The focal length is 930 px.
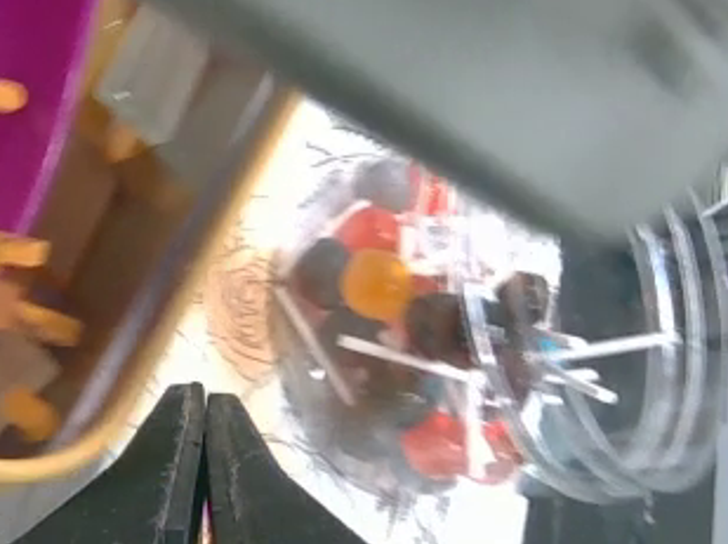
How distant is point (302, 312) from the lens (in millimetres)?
196

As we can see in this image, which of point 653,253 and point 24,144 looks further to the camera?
point 653,253

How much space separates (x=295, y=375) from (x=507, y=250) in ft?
0.168

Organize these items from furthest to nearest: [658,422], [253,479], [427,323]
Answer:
[658,422] > [427,323] > [253,479]

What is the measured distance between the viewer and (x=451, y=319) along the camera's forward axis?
184 mm

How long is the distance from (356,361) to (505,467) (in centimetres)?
3.7

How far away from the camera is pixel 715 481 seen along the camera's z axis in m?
0.376

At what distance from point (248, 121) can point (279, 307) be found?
0.069 m

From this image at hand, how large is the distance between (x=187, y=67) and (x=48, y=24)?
0.131 feet

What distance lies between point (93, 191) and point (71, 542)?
0.075 meters

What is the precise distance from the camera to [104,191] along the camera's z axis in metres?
0.145

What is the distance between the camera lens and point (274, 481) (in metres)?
0.101

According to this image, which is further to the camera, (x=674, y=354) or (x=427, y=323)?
(x=674, y=354)

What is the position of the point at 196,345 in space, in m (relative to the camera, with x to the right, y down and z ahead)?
(-0.033, 0.015, 0.182)

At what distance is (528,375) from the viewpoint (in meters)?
0.189

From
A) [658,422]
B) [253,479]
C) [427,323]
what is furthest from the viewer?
[658,422]

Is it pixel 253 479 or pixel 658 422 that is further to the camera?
pixel 658 422

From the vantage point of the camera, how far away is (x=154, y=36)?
0.527ft

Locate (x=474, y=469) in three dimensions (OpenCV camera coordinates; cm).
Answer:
(2.2, 4.0, 19.3)

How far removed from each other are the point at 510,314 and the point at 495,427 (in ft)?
0.073

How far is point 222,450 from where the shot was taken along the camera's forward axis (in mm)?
111

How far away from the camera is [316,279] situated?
0.641ft

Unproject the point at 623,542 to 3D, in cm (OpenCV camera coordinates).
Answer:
(8.1, 8.7, 30.8)
